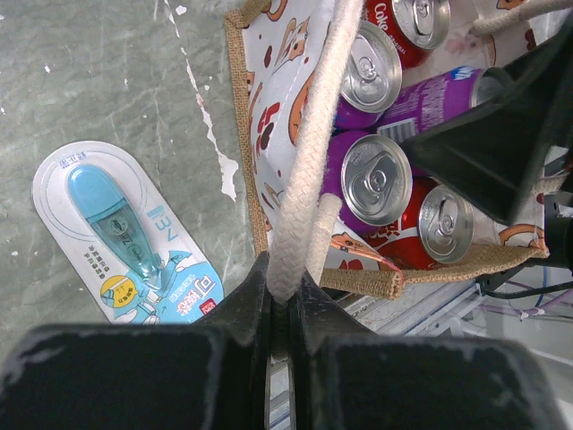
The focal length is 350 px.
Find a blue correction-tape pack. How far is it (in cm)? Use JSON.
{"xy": [134, 255], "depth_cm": 23.5}
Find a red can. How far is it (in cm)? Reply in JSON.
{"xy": [416, 24], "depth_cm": 22.0}
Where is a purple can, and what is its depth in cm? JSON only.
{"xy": [369, 174], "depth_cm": 20.4}
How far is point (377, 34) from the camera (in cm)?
20.6
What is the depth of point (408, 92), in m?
0.225
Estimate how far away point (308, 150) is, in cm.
10.5
